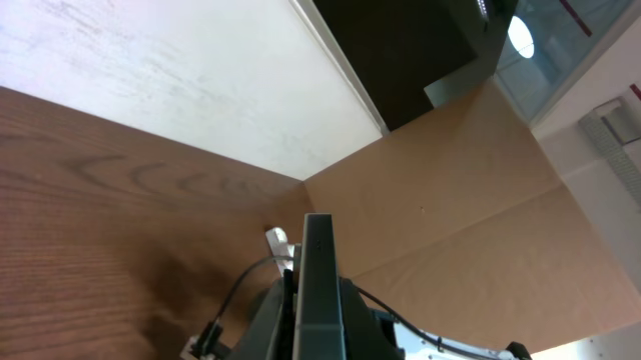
From this vantage point, how far off is the spot at (619, 239)?
281.9 centimetres
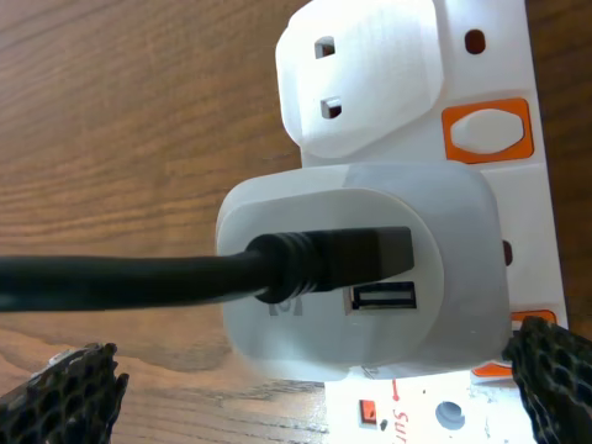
From this vantage point, how far off is the spot at (80, 53)?
21.5 centimetres
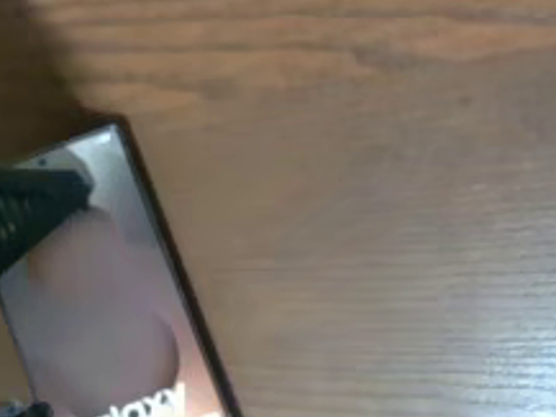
From this vantage point, how far off is the spot at (24, 344)?
43.5 centimetres
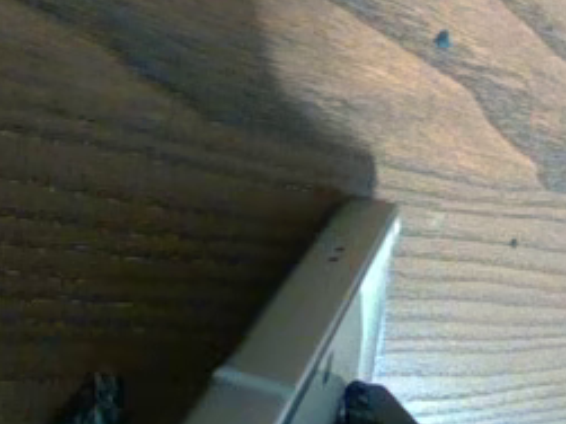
From this vantage point, how far off is the spot at (488, 409)?
17.3 centimetres
